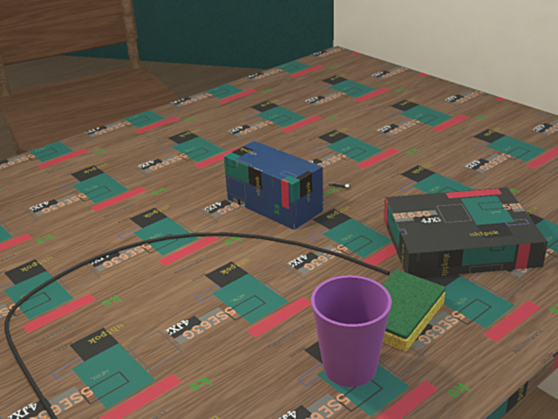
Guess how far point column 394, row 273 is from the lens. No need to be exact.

855 mm.

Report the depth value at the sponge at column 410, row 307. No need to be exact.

800 mm.

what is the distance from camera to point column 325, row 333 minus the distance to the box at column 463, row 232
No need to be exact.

-199 mm.

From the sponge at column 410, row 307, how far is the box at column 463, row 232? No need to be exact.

154 mm.

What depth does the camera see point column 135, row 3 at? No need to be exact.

3364 mm.

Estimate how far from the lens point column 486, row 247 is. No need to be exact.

870 mm.

